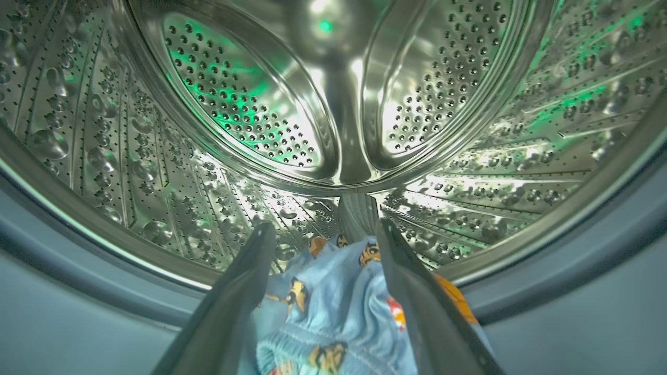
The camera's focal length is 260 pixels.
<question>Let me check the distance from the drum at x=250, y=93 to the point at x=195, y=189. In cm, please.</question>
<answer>17.1 centimetres</answer>
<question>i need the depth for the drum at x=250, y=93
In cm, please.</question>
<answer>40.8 centimetres</answer>
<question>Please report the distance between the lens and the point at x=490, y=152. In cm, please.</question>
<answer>34.9 centimetres</answer>
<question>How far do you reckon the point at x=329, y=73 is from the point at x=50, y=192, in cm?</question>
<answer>31.9 centimetres</answer>
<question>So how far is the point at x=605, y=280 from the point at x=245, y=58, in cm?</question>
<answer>43.0 centimetres</answer>
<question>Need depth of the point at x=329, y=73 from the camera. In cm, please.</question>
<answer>36.6 centimetres</answer>
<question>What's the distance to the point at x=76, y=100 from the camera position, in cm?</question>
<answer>25.4 centimetres</answer>
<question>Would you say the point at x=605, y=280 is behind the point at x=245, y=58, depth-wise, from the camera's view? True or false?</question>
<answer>False</answer>
